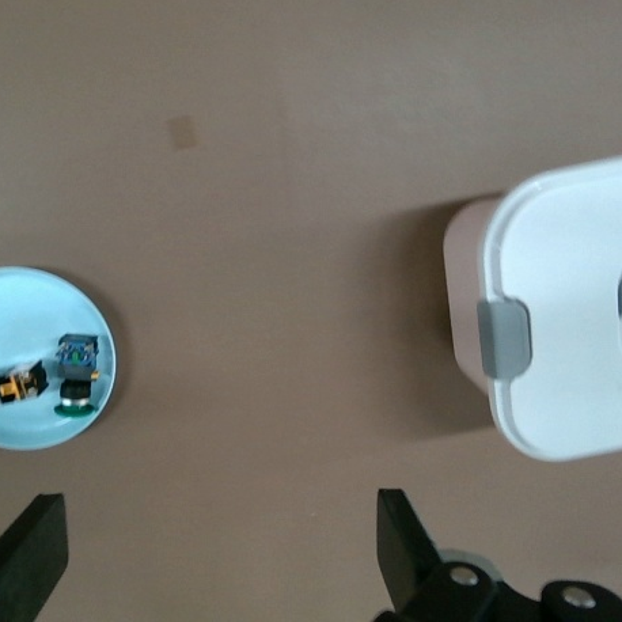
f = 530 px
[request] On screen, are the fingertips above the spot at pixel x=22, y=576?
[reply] Yes
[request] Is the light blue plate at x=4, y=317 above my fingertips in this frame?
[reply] Yes
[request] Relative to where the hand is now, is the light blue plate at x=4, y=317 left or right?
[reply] Left
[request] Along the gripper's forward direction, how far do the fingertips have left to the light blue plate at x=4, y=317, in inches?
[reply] 14.1 in
